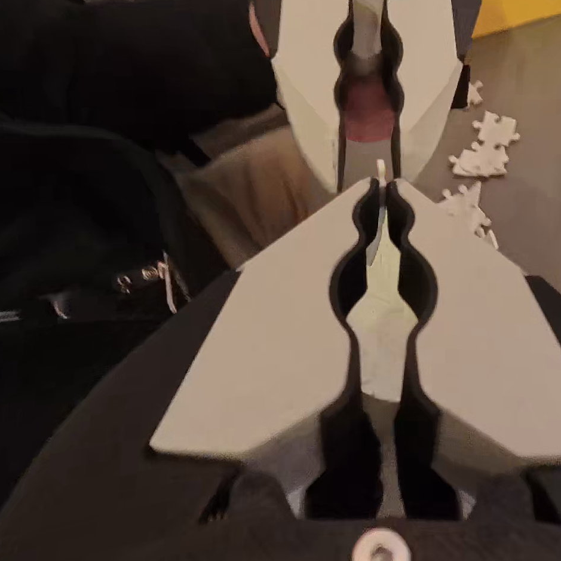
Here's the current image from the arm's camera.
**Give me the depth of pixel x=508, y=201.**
11.8 in

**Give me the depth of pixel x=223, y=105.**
14.8 in

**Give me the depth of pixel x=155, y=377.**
3.2 in

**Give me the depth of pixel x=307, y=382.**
3.0 in

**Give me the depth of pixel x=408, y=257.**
3.9 in

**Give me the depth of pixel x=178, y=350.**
3.4 in

